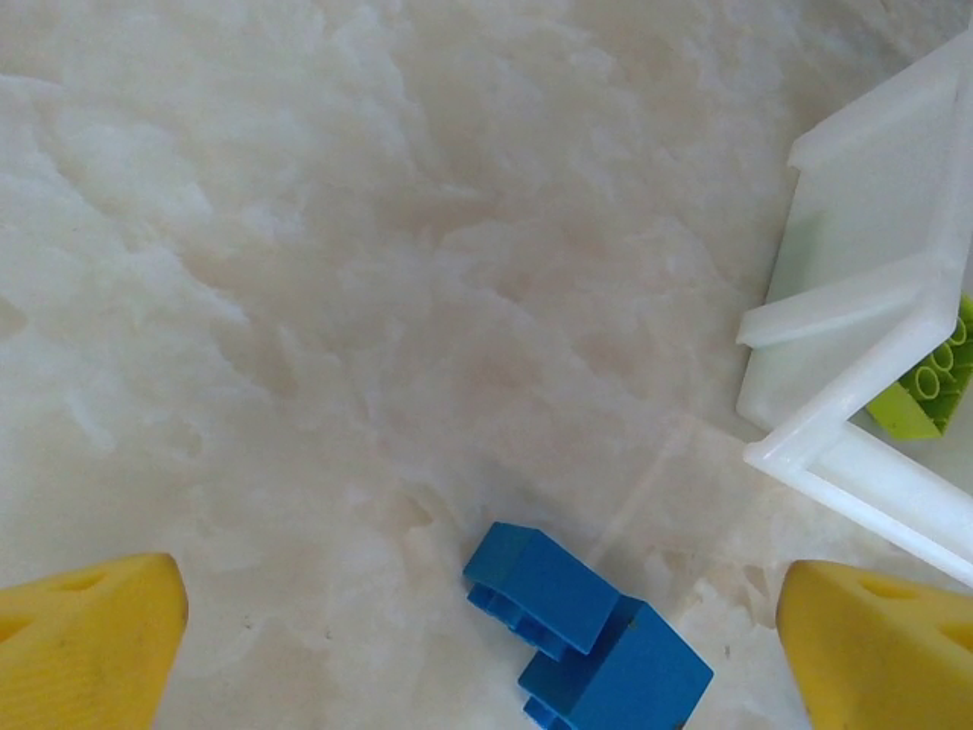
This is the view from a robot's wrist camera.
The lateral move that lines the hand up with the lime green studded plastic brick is 167mm right.
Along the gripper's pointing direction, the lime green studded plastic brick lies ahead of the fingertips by 129mm.
